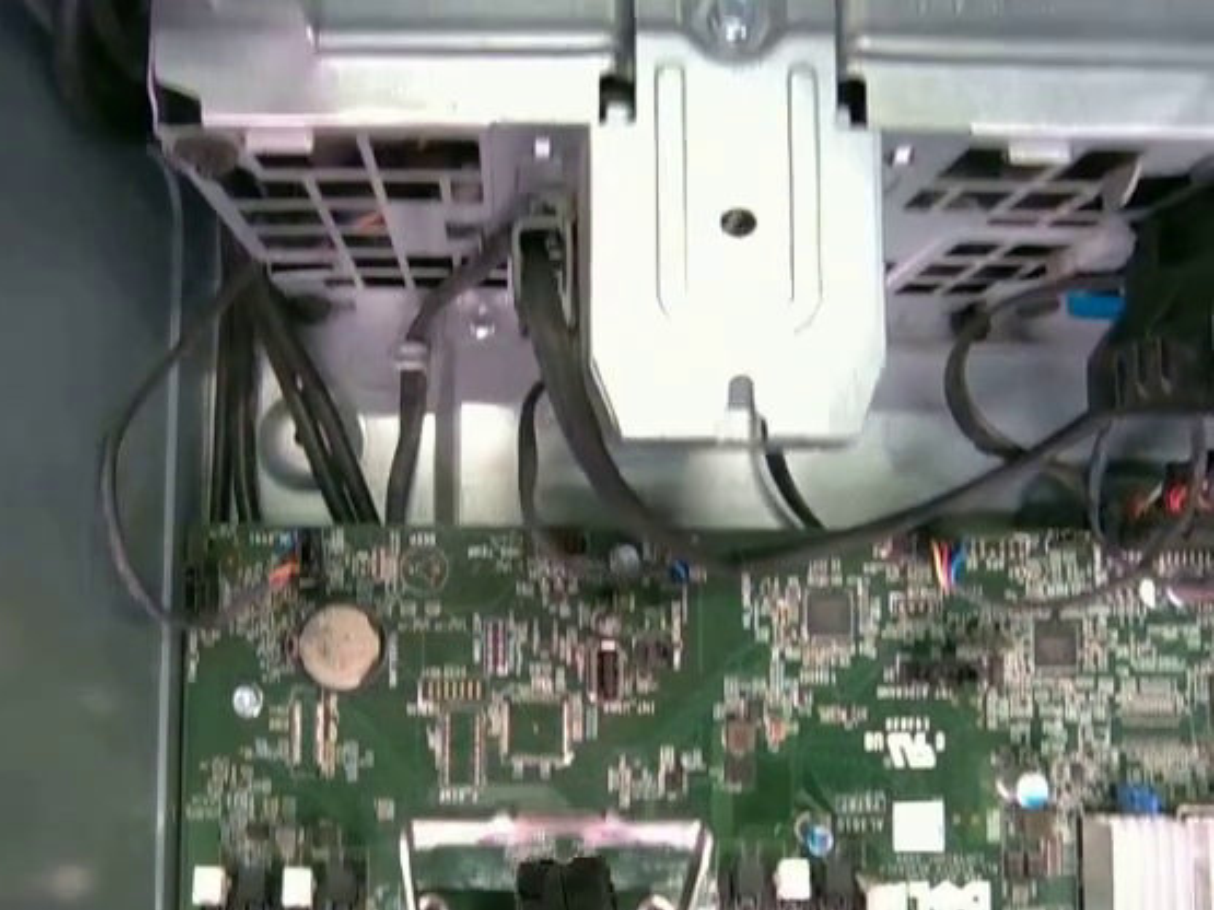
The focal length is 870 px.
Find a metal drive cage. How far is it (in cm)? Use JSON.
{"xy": [733, 243], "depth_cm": 14.2}
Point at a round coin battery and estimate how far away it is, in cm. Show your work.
Position in the image: (342, 639)
Edge pixels: (309, 677), (371, 615)
Apparent size = √((371 − 309)² + (677 − 615)²) = 88 px
Actual size ≈ 2.2 cm
Depth = focal length × actual size ÷ apparent size = 870 × 2.2 ÷ 88 = 21.8 cm
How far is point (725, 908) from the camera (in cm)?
21.5
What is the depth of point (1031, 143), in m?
0.149
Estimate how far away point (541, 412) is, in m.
0.237
